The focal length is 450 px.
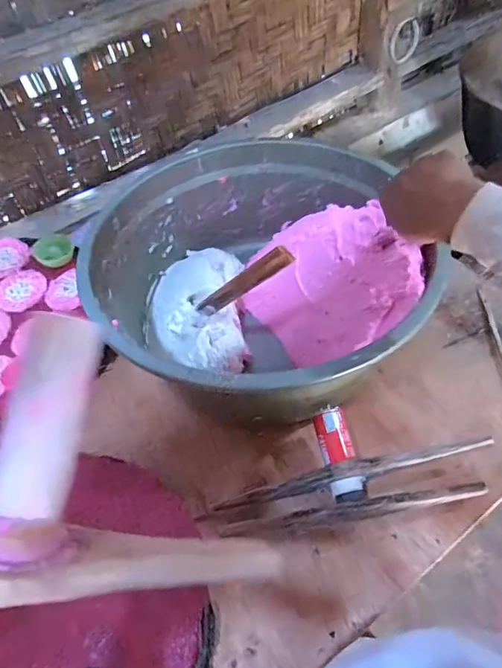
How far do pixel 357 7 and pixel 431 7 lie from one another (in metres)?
0.288

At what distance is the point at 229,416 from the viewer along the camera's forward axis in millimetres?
581

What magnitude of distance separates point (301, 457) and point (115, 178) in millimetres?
730

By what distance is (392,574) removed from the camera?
451mm

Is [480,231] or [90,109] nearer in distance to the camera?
[480,231]

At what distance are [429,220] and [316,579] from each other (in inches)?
14.10

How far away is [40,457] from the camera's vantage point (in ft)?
0.630

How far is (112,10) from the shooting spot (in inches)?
30.57

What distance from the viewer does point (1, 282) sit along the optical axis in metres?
0.712

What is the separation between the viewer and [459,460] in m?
0.516

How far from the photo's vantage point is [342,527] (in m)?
0.484

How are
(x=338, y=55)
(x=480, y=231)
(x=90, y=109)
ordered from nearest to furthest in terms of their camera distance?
(x=480, y=231) → (x=90, y=109) → (x=338, y=55)

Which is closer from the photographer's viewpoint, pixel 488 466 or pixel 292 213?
pixel 488 466

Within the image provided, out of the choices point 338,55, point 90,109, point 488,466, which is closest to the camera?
point 488,466

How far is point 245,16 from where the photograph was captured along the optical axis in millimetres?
931

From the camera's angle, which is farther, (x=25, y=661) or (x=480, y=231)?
(x=25, y=661)

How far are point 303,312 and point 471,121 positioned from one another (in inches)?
27.38

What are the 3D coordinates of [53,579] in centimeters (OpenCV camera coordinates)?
(-8.0, 9.9, 18.4)

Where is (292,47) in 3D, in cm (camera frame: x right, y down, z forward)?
(9.4, -65.2, 103.4)

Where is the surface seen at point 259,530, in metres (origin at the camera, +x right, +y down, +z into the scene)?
(0.009, 0.207, 0.479)

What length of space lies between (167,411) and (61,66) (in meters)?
0.635

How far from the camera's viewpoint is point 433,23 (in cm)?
123.6

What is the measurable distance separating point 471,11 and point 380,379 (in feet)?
4.023
